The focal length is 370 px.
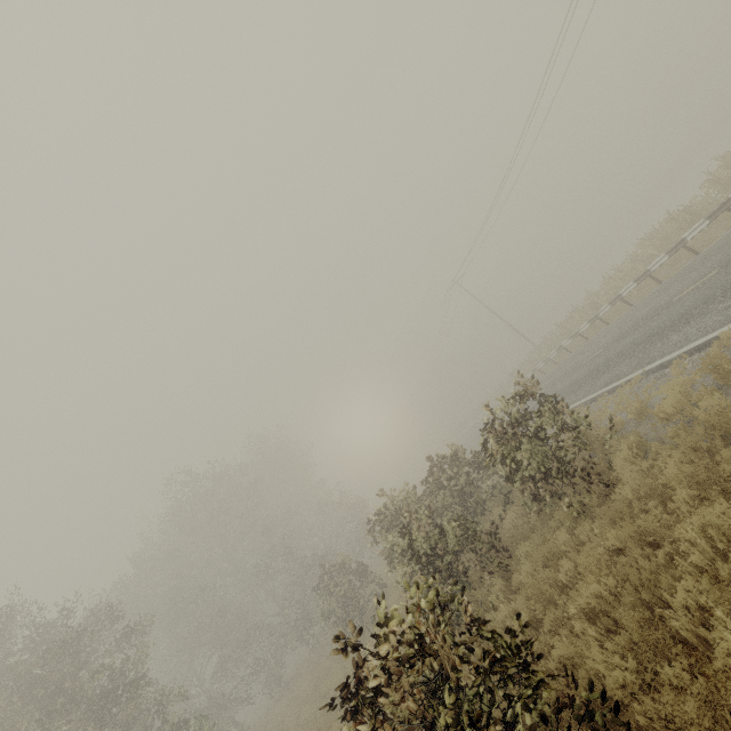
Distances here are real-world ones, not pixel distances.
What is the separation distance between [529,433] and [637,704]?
5.23 m

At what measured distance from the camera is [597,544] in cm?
658

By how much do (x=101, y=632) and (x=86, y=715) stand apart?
3666 millimetres

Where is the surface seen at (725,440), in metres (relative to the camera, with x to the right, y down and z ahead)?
(5.80, 1.20, 5.88)

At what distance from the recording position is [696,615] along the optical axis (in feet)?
13.4

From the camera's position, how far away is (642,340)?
12227 millimetres

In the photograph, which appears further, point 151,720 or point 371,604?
point 371,604

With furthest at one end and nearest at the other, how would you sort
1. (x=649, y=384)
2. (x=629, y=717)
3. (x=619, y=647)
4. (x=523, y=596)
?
1. (x=649, y=384)
2. (x=523, y=596)
3. (x=619, y=647)
4. (x=629, y=717)

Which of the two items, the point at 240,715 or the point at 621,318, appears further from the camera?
the point at 240,715

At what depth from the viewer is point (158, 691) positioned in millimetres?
13148

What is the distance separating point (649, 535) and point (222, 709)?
26.5 meters

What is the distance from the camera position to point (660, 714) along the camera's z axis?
3557mm

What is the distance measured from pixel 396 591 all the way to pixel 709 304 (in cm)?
1572

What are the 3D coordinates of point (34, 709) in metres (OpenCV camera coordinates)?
(-10.40, 10.84, 11.50)

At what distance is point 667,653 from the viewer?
13.2 ft

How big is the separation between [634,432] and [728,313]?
12.0 feet

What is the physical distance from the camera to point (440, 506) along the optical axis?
1280cm

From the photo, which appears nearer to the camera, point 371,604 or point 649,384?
point 649,384

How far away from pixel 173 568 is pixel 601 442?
96.4ft

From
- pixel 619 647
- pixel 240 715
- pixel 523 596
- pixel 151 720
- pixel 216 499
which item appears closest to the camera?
pixel 619 647

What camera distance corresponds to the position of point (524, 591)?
22.4ft

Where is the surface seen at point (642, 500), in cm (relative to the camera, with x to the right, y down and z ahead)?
(493, 241, 650)
